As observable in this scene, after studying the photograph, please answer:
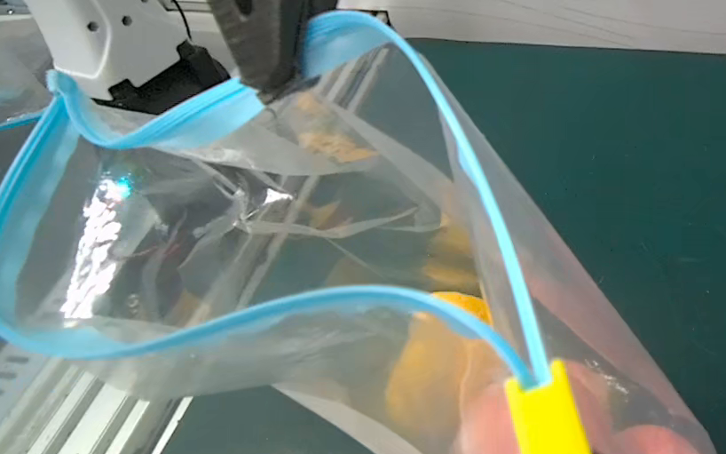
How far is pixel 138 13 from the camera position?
42.4 centimetres

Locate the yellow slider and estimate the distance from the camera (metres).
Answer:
(550, 430), 0.081 metres

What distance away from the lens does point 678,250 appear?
0.443 metres

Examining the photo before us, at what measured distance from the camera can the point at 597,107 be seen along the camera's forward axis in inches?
22.75

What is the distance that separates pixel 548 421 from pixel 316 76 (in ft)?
0.322

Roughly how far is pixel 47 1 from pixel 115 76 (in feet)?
0.162

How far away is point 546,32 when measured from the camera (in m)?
0.646

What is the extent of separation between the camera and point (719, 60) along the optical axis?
581mm

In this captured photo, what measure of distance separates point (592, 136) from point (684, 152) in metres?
0.092

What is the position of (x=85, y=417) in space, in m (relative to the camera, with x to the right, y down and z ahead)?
(-0.170, 0.113, 0.489)

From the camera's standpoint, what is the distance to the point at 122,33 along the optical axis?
0.417m

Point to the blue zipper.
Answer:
(204, 337)

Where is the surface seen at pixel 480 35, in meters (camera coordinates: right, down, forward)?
(0.137, -0.210, 0.680)

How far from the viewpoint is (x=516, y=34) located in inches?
26.10

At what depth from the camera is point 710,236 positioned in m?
0.442
